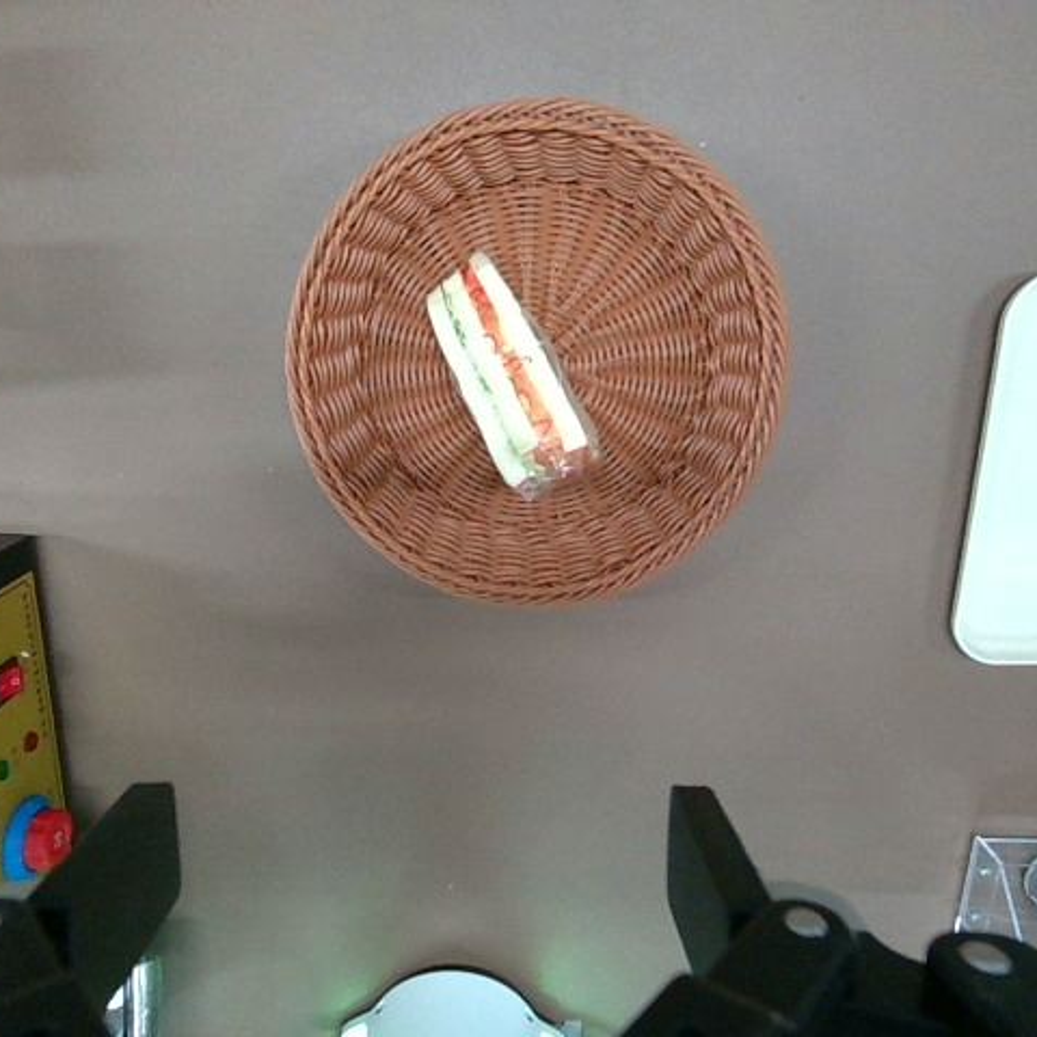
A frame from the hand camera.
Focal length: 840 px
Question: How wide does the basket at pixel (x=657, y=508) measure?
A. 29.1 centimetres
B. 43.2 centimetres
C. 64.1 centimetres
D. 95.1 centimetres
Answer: A.

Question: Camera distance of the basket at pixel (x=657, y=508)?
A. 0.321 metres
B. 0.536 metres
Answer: B.

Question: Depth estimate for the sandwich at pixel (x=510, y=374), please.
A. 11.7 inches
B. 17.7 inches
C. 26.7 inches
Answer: B.

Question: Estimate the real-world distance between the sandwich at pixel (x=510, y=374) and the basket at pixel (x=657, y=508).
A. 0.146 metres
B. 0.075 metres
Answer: A.

